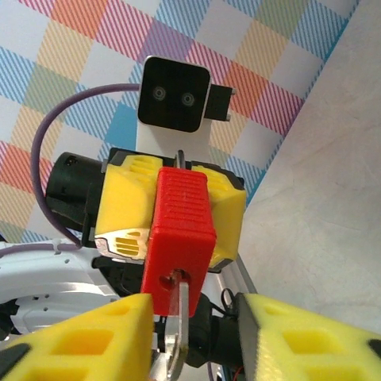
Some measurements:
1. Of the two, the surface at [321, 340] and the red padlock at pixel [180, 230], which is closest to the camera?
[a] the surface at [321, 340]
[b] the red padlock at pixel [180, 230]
[a] the surface at [321, 340]
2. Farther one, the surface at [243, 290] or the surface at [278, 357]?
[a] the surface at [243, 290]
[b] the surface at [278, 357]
[a] the surface at [243, 290]
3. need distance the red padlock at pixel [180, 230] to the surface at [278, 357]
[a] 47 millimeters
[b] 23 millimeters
[a] 47 millimeters
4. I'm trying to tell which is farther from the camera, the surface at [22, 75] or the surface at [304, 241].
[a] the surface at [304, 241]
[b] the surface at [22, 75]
[b] the surface at [22, 75]
